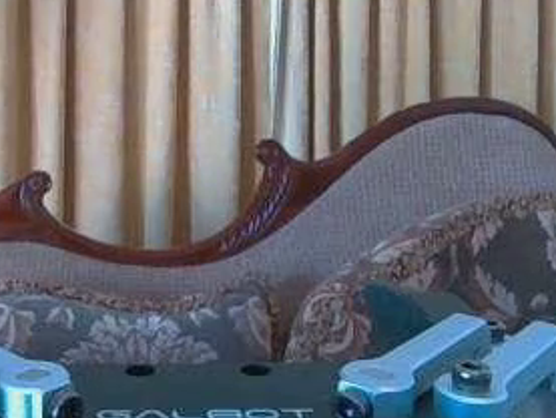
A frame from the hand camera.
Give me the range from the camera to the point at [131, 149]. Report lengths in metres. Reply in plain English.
It's about 2.37 m away.
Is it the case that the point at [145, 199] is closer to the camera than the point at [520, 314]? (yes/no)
No.
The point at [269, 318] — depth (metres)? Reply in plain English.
I'd say 1.75 m.
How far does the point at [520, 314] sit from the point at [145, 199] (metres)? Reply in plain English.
Straight line: 1.12 m.
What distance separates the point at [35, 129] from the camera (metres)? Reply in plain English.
Depth: 2.30 m.
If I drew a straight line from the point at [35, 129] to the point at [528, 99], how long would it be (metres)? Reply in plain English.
roughly 1.59 m
